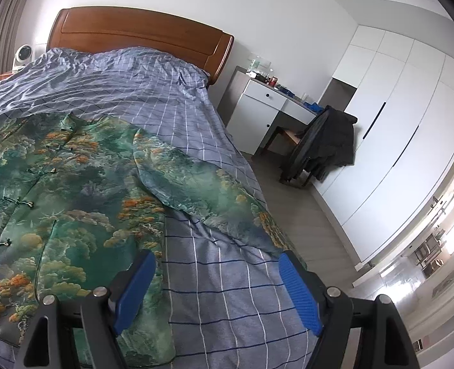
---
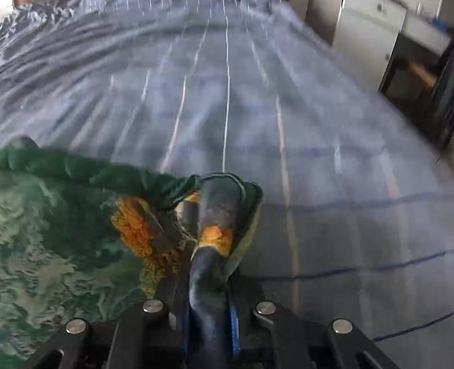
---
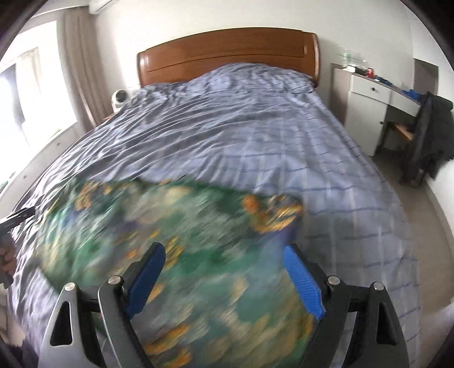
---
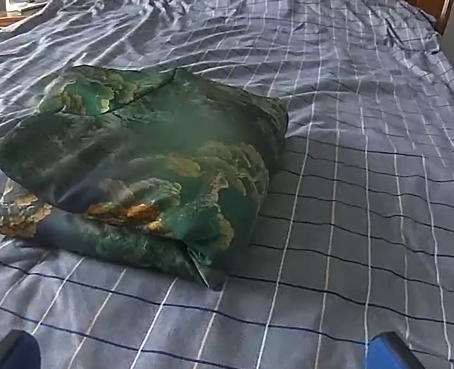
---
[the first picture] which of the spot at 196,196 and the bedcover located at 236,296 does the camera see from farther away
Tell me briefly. That's the spot at 196,196.
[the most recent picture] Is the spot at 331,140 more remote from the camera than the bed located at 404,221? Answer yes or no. Yes.
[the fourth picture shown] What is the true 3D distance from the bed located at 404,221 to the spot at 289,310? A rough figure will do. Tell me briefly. About 22 centimeters.
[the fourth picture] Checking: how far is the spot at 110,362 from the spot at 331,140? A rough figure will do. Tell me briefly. ~49 centimeters
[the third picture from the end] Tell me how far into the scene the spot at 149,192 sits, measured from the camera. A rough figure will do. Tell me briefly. 13 centimeters, roughly.
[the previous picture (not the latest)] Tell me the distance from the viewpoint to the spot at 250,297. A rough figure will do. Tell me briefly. The spot at 250,297 sits about 15 centimeters away.
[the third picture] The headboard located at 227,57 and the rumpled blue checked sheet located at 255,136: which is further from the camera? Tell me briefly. I think the headboard.
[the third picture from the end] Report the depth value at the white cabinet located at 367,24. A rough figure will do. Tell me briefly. The white cabinet located at 367,24 sits about 98 centimeters away.
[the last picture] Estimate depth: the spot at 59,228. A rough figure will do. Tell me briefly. It's roughly 37 centimeters from the lens.
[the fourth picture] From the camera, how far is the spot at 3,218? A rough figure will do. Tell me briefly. Somewhere near 38 centimeters.
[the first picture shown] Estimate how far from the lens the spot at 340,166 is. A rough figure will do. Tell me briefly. Close to 188 centimeters.
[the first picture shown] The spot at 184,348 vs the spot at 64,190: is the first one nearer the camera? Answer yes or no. Yes.
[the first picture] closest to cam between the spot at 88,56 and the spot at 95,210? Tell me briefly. Pretty sure it's the spot at 95,210.
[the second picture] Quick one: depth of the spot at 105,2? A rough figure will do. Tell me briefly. Depth: 80 centimeters.
